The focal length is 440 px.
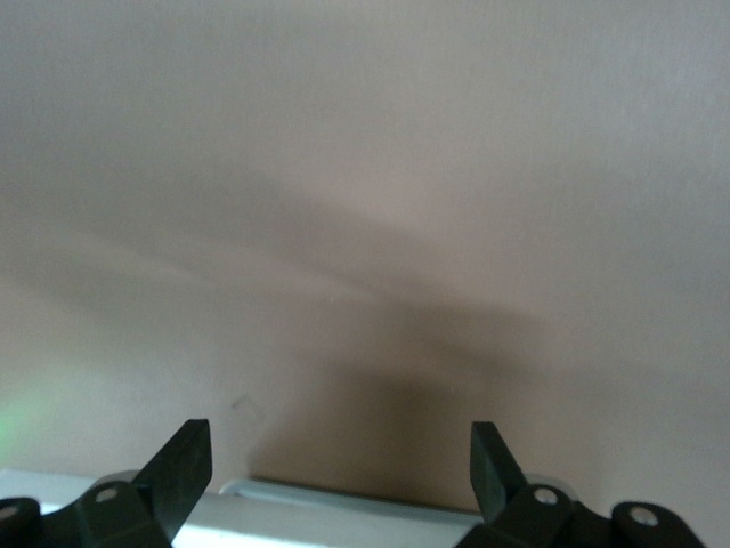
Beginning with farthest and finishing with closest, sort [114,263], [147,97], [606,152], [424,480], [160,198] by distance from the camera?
[424,480] → [114,263] → [160,198] → [147,97] → [606,152]

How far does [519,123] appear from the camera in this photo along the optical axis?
208 mm

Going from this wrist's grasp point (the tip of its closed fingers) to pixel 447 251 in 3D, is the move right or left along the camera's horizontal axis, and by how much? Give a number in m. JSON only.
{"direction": "right", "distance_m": 0.054}

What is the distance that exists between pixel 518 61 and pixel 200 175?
176 mm

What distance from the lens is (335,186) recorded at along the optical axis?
23.9 cm

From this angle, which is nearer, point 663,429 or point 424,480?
point 663,429

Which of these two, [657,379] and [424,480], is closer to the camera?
[657,379]

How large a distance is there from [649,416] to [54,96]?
394mm

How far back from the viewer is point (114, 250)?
0.939 ft

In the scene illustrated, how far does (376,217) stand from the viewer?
0.24 m

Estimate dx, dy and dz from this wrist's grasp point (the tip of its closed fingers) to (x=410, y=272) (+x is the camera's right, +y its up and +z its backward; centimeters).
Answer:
(3.4, 6.6, -8.8)

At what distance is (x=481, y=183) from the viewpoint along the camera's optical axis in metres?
0.22

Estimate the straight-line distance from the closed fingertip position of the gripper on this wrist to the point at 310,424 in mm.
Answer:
167

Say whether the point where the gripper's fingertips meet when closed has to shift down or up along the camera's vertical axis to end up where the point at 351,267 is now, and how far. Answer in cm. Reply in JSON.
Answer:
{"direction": "up", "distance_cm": 6.9}

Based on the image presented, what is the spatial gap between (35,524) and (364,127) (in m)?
0.20

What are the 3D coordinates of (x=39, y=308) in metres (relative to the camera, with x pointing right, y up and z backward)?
(-0.242, -0.022, -0.323)

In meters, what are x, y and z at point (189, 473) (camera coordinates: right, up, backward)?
(-0.055, -0.059, -0.134)

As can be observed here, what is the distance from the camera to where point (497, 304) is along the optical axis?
0.25 metres

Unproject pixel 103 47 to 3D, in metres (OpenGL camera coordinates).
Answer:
(-0.139, 0.121, -0.230)

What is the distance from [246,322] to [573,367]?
0.20 metres

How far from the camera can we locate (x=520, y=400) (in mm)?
277

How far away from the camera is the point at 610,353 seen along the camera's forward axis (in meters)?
0.25

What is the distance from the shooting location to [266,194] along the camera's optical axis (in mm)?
249

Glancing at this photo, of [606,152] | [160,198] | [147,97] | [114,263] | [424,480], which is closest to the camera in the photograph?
[606,152]

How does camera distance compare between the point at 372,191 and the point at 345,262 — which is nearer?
the point at 372,191

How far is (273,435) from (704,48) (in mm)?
338

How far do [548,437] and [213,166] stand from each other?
0.874 ft
